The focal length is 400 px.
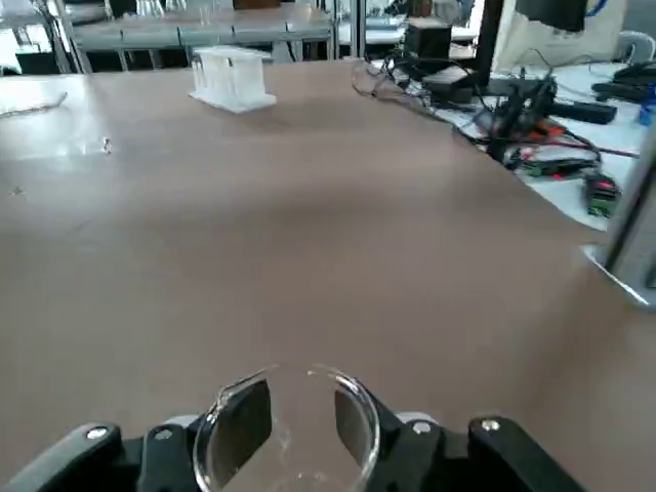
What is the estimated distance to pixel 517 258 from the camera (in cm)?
35.2

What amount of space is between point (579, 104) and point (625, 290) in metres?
0.569

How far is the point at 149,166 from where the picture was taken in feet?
1.820

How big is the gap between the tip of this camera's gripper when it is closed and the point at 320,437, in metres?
0.059

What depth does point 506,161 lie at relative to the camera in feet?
1.802

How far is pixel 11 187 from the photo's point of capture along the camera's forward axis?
50.9 cm

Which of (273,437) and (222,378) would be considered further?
(222,378)

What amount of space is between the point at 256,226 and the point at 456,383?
251 mm

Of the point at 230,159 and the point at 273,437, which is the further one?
the point at 230,159

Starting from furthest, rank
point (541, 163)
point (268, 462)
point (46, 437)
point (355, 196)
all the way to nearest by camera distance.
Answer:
1. point (541, 163)
2. point (355, 196)
3. point (46, 437)
4. point (268, 462)

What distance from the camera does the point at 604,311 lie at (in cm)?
29.5

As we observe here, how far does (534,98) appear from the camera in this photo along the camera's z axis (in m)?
0.629

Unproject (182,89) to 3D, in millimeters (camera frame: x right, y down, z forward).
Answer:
(-357, -386, 963)

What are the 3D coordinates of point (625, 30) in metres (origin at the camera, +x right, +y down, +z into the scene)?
(0.831, -0.610, 1.109)

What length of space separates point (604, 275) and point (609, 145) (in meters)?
0.377

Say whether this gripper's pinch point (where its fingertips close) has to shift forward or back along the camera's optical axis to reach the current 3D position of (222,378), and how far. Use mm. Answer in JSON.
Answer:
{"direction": "forward", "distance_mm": 97}

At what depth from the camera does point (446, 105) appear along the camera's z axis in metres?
0.782

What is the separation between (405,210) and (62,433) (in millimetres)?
346

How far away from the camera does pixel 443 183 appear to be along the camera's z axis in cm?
48.4

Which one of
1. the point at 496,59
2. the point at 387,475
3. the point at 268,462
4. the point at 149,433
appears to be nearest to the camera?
the point at 387,475

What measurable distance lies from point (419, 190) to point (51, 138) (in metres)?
0.620

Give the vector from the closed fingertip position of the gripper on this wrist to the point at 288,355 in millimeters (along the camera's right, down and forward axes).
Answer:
(-19, 18, 113)

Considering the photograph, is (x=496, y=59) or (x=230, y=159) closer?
(x=230, y=159)

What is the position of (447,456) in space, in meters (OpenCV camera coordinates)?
(0.028, 0.050, 0.094)

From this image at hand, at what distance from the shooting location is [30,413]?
0.235 meters

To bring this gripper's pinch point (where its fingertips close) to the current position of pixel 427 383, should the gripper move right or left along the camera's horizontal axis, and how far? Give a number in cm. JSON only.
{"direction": "right", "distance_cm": 7.0}

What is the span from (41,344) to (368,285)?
245 mm
